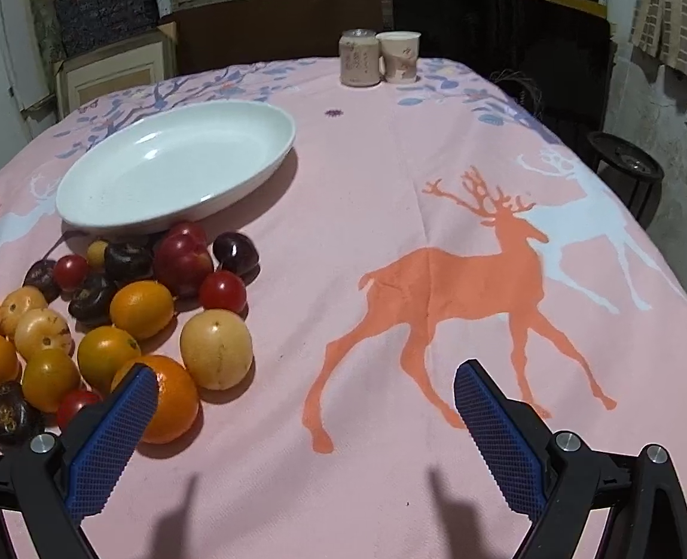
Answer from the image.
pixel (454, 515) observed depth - 5 inches
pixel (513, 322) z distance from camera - 8 inches
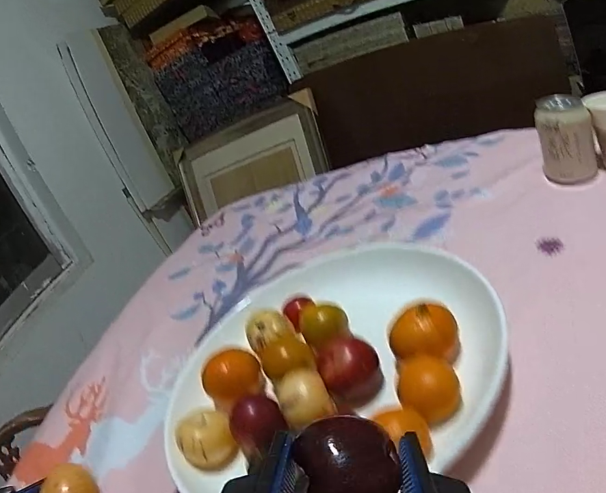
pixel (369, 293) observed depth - 14 inches
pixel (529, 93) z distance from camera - 43 inches
